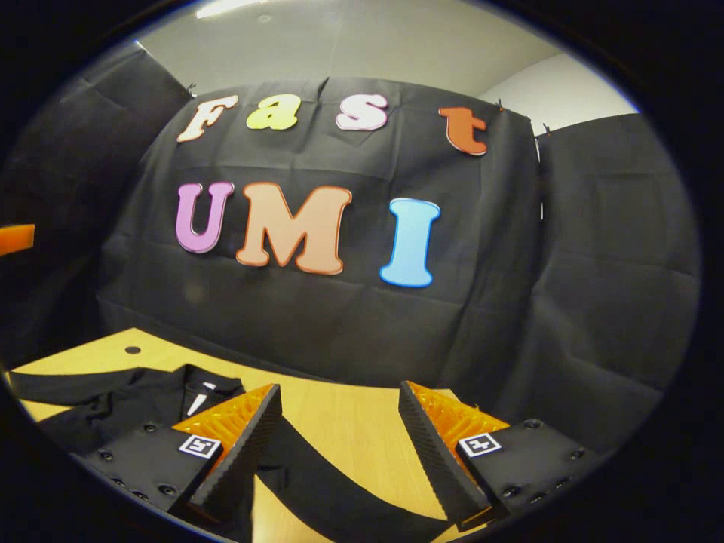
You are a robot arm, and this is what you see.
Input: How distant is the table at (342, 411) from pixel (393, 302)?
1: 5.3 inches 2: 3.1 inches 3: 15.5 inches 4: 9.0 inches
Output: 3
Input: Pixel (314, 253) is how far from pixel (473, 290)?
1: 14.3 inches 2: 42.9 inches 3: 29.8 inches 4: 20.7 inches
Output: 4
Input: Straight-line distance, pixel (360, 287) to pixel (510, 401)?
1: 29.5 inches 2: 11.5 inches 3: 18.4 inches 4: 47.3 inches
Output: 1
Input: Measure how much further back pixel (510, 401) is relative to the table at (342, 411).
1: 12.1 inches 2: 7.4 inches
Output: 2
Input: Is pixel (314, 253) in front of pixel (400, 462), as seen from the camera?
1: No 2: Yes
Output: 1
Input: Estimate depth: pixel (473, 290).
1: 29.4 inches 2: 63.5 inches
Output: 1
